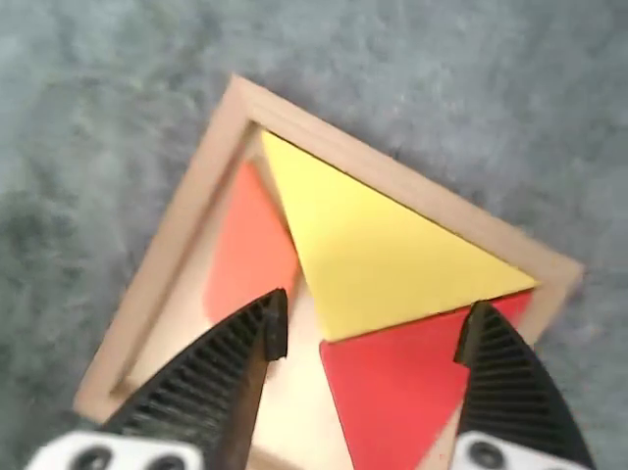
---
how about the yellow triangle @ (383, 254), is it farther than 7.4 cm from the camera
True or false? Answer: True.
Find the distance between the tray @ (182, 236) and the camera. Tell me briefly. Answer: About 14.2 cm from the camera.
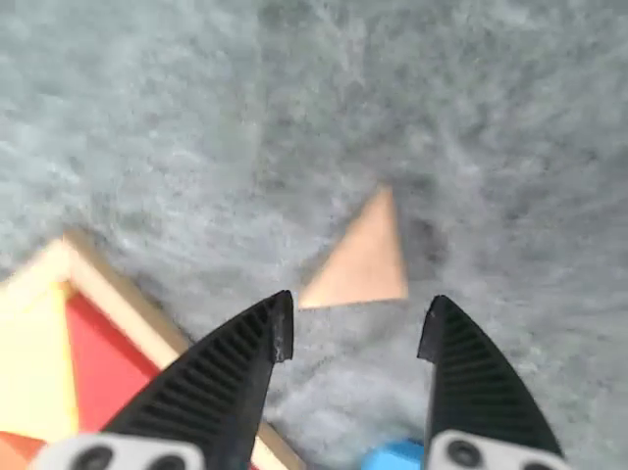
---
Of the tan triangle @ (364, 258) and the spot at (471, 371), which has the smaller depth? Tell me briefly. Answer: Looks like the spot at (471, 371).
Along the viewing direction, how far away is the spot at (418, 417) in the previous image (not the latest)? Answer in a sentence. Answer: The camera is 14.0 cm from the spot at (418, 417) in the previous image (not the latest).
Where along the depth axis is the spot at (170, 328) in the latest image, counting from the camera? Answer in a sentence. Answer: It's about 15.5 cm away.
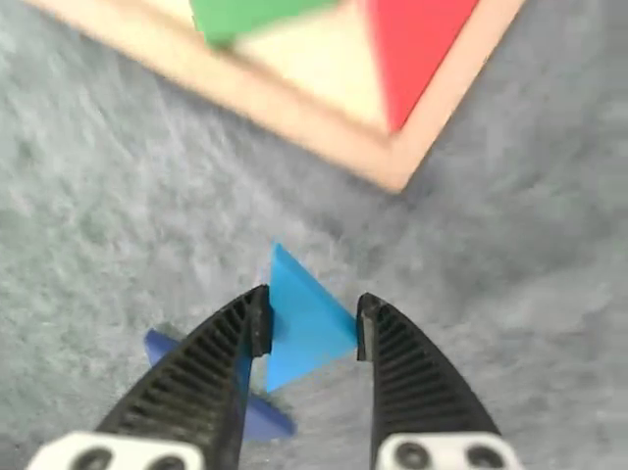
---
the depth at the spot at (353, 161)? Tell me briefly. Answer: Around 12.6 cm.
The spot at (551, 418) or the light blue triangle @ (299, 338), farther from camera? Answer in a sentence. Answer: That would be the spot at (551, 418).
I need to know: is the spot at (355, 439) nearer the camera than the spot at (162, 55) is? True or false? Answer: False.
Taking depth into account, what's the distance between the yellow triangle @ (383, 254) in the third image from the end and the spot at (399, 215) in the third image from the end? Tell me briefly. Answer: Looks like 1.3 cm.
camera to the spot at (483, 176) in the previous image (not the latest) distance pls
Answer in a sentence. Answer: Its depth is about 12.5 cm.
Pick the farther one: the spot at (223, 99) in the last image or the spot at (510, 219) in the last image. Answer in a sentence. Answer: The spot at (510, 219) in the last image lies farther out.
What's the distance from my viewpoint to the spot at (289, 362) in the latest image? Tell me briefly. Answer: Maybe 13.4 cm.
